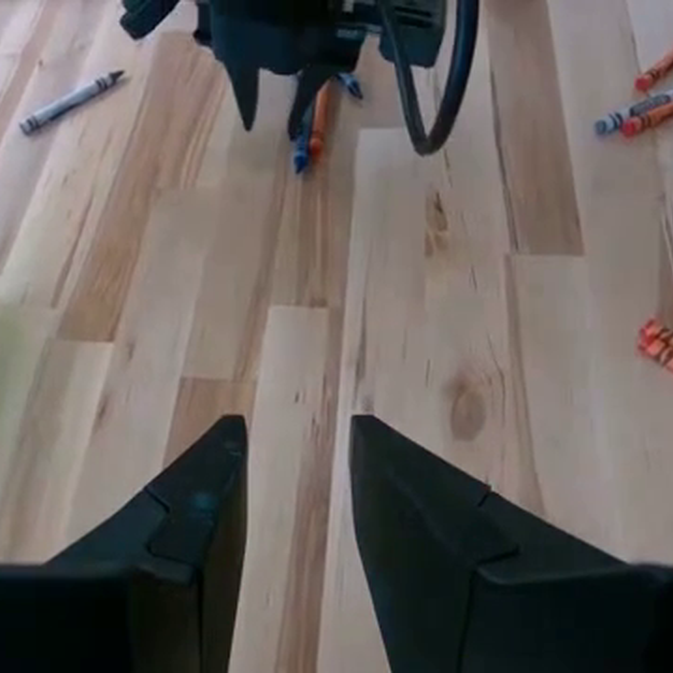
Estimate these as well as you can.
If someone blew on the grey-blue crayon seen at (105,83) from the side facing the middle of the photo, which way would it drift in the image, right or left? left
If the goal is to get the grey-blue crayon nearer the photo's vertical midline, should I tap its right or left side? left
